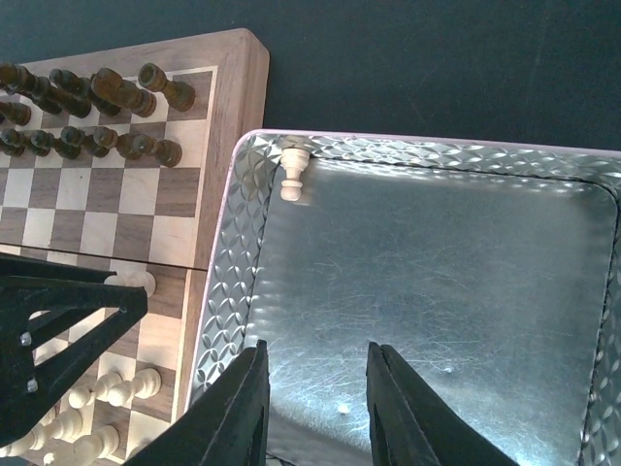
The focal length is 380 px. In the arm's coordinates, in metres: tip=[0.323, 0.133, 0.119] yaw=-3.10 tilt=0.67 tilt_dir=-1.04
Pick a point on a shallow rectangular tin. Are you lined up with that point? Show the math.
Shallow rectangular tin: pixel (464, 254)
Where the gripper would land if it went straight down: (389, 324)
Offset right in the picture ≈ 0.037 m
Offset up in the picture ≈ 0.033 m
Picture right, in the arm's axes = (cos(yaw), sin(yaw)) = (cos(-3.10), sin(-3.10)) = (-0.999, -0.042)
Picture up, in the arm's axes = (-sin(yaw), cos(yaw)) = (0.042, -0.999)
Move = offset right × picture right + offset up × picture up = 0.037 × (-0.999, -0.042) + 0.033 × (0.042, -0.999) = (-0.036, -0.035) m
Goal = tip + move = (0.323, 0.133) + (-0.036, -0.035) = (0.287, 0.098) m
Length of the move = √((-0.036)² + (-0.035)²) = 0.050 m
Lined up (within 0.02 m)? 0.050 ≥ 0.02, so no
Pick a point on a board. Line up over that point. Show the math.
Board: pixel (111, 213)
Where the gripper would land if it went straight down: (389, 324)
Offset right in the picture ≈ -0.172 m
Offset up in the picture ≈ 0.066 m
Picture right, in the arm's axes = (cos(yaw), sin(yaw)) = (cos(-3.10), sin(-3.10)) = (-0.999, -0.042)
Picture up, in the arm's axes = (-sin(yaw), cos(yaw)) = (0.042, -0.999)
Move = offset right × picture right + offset up × picture up = -0.172 × (-0.999, -0.042) + 0.066 × (0.042, -0.999) = (0.175, -0.059) m
Goal = tip + move = (0.323, 0.133) + (0.175, -0.059) = (0.498, 0.074) m
Length of the move = √(0.175² + (-0.059)²) = 0.185 m
Lined up before moving (within 0.02 m)? 0.185 ≥ 0.02, so no
